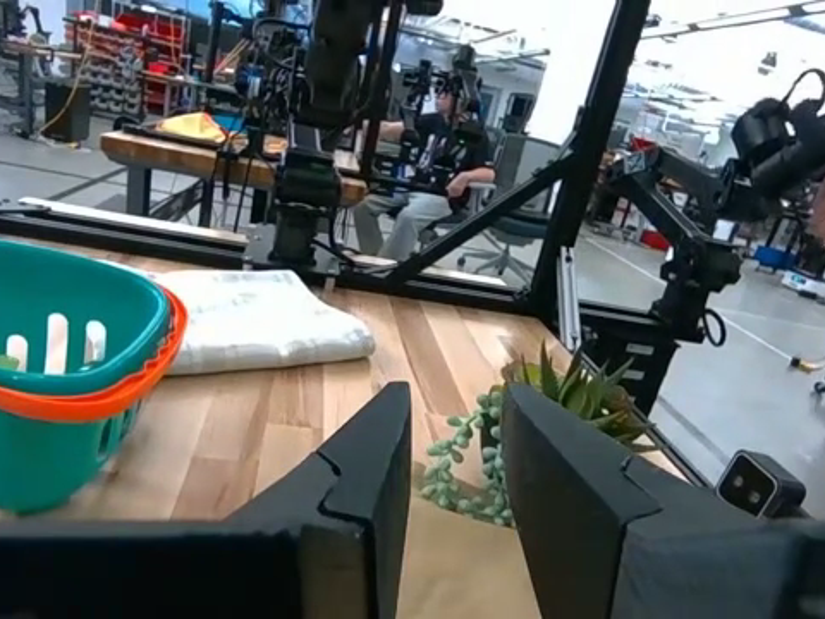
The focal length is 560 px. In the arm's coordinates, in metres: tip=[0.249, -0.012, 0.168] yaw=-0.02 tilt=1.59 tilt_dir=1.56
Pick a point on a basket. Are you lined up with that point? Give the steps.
Basket: pixel (45, 422)
Going straight down, the gripper lands: below the picture
Error right in the picture: about -0.168 m
Error up in the picture: about 0.136 m
Picture right, in the arm's axes = (cos(yaw), sin(yaw)) = (cos(-0.02), sin(-0.02)) = (1.000, -0.020)
Picture up, in the arm's axes = (-sin(yaw), cos(yaw)) = (0.020, 1.000)
Move = error right * picture right + error up * picture up = -0.168 * (1.000, -0.020) + 0.136 * (0.020, 1.000) = (-0.165, 0.139) m
Goal = tip + move = (0.249, -0.012) + (-0.165, 0.139) = (0.084, 0.127) m
Distance to move = sqrt((-0.165)^2 + 0.139^2) = 0.216 m
Lined up (within 0.02 m)? 0.216 >= 0.02, so no
